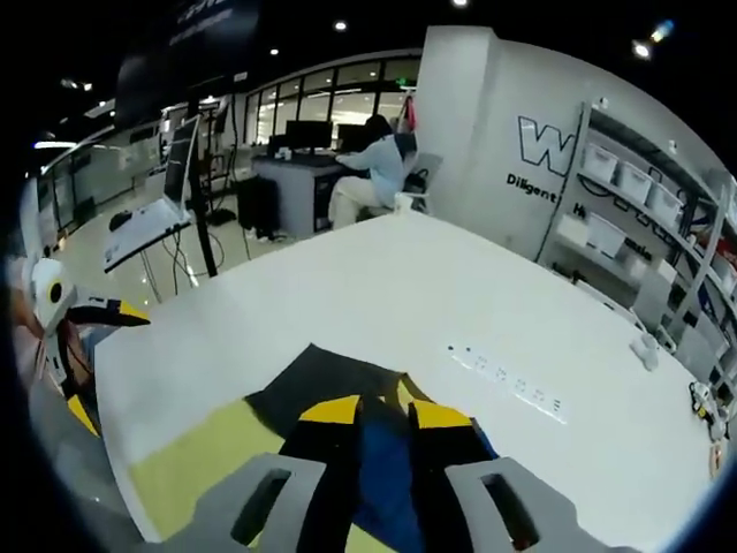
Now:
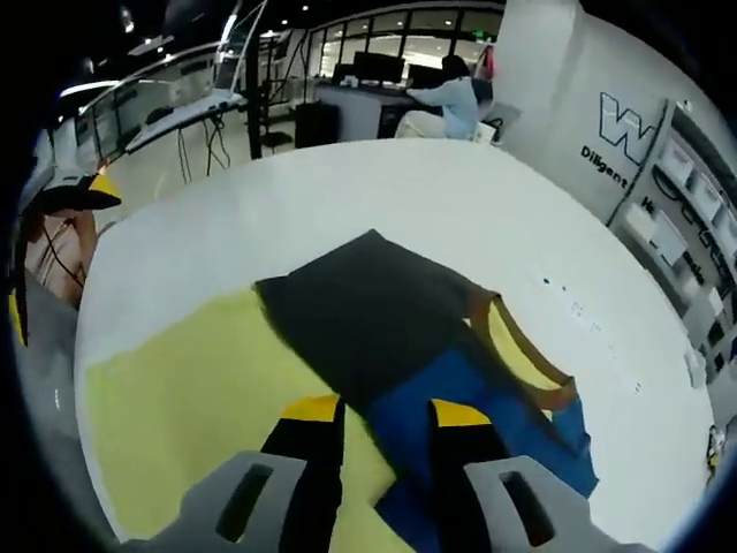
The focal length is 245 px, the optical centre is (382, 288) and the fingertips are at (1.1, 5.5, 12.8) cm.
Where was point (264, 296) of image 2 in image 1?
[253, 405]
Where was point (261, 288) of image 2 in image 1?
[250, 400]
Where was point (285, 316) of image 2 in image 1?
[272, 416]
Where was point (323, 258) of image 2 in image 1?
[283, 373]
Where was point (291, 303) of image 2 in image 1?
[273, 407]
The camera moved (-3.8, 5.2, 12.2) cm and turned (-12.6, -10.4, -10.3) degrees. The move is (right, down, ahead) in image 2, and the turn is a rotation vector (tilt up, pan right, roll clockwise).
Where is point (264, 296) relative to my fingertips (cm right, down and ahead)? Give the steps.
Same point in image 1: (253, 405)
Lens distortion: too large to triangulate
Depth by eye ≈ 18.2 cm
Right of the camera ≈ -9.6 cm
Down from the camera ≈ 0.7 cm
Offset = (right, down, depth) - fingertips = (-9.6, 0.7, 18.2) - (1.1, 5.5, 12.8) = (-10.7, -4.8, 5.4) cm
Between the fingers? no
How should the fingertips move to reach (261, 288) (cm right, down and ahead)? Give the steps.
Same point in image 1: (250, 400)
Lens distortion: too large to triangulate
Depth by eye ≈ 18.5 cm
Right of the camera ≈ -9.9 cm
Down from the camera ≈ 0.0 cm
Offset = (right, down, depth) - fingertips = (-9.9, 0.0, 18.5) - (1.1, 5.5, 12.8) = (-11.0, -5.5, 5.7) cm
Between the fingers? no
